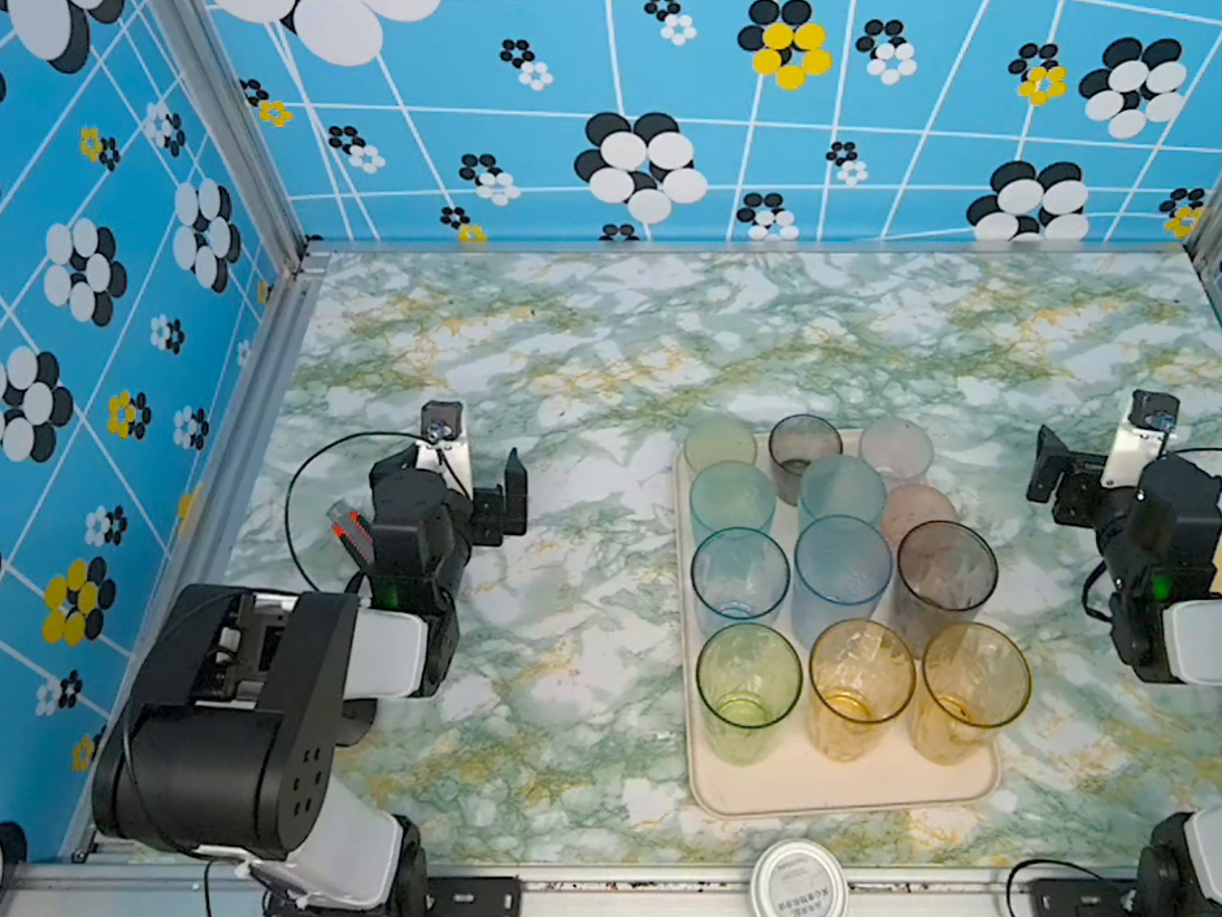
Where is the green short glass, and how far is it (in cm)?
(744, 692), 85.7 cm
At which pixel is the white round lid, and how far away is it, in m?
(796, 898), 0.714 m
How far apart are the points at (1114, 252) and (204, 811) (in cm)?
115.9
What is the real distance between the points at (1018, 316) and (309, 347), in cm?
85.0
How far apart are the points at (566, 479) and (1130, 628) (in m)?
0.56
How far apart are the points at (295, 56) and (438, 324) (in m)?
0.34
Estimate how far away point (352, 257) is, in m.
1.23
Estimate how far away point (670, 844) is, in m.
0.80
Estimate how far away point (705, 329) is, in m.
1.15
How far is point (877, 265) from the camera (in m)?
1.22
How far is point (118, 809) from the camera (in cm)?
44.7
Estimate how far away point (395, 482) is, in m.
0.75
